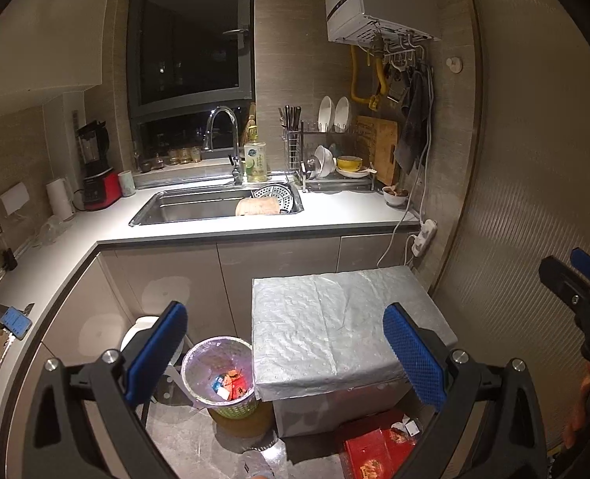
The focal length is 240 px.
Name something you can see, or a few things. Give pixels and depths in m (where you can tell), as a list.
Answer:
- trash bin (220, 374): 0.797 m
- small table (340, 331): 0.630 m
- red box (380, 453)
- counter (329, 217): 0.885 m

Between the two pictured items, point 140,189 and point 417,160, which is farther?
point 140,189

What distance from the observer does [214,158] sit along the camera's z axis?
1356mm

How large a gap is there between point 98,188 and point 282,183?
102.6 centimetres

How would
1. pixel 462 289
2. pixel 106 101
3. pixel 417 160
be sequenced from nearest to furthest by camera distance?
pixel 462 289 < pixel 417 160 < pixel 106 101

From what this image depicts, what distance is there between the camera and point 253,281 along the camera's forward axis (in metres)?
0.809

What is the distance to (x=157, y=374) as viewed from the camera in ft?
0.240

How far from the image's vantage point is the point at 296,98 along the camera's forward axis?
1.105 m

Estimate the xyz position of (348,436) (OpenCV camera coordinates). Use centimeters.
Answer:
(23.4, 81.7, 74.2)

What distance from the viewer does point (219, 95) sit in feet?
3.713

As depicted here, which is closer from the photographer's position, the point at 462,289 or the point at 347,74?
the point at 462,289

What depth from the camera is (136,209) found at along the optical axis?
97.4cm

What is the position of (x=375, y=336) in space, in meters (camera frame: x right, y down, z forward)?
(0.225, 0.268, 0.608)

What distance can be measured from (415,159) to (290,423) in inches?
43.98

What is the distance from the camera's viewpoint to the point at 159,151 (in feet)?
4.177

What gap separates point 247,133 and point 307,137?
1.031 feet

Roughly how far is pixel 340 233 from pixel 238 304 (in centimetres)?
51.9

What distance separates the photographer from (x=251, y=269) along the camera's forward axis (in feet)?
2.962
